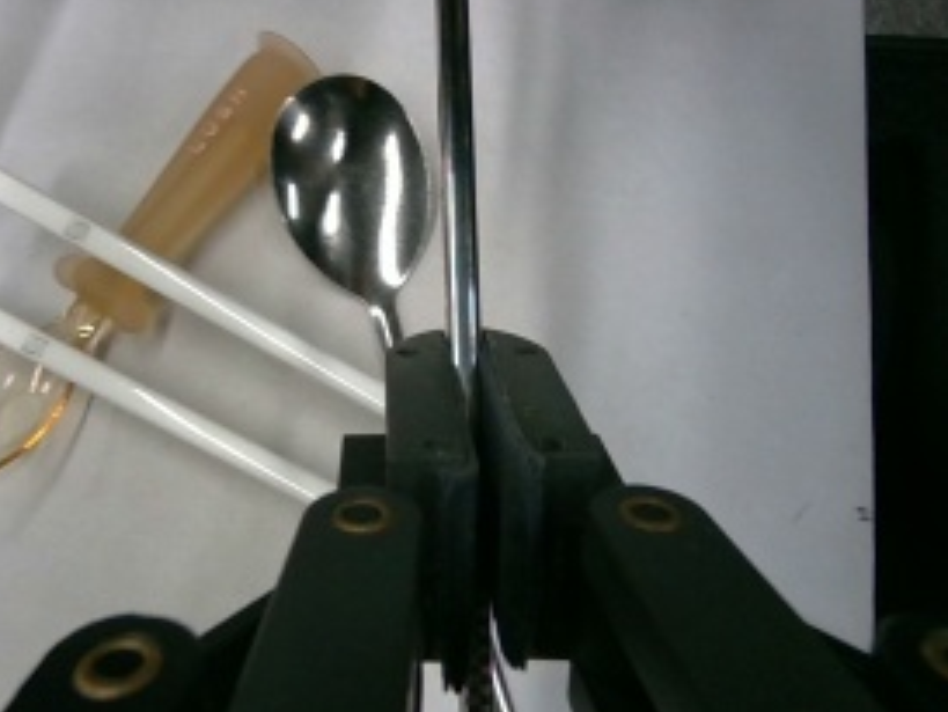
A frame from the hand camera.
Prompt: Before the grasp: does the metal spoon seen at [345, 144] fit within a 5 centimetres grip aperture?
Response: yes

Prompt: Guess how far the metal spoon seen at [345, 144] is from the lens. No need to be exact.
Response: 17 centimetres

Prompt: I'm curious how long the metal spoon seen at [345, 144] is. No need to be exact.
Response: 5 centimetres

